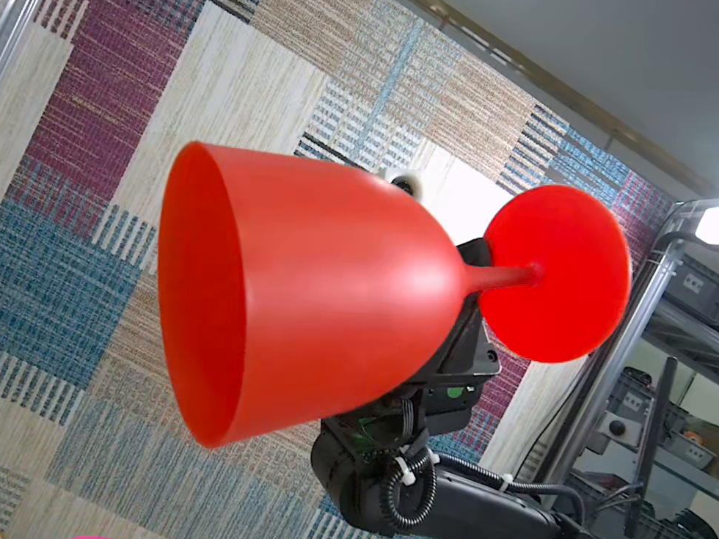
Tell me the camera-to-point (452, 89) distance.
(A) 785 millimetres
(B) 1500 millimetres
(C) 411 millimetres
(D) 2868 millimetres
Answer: A
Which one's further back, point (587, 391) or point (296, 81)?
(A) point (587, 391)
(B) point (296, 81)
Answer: A
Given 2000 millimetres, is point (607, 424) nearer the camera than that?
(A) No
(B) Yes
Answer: B
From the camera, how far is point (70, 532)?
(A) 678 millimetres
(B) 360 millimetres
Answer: A
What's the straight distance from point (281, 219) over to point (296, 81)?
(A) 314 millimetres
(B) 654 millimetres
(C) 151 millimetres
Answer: B
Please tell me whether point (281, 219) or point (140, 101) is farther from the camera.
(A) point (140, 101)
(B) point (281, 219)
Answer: A
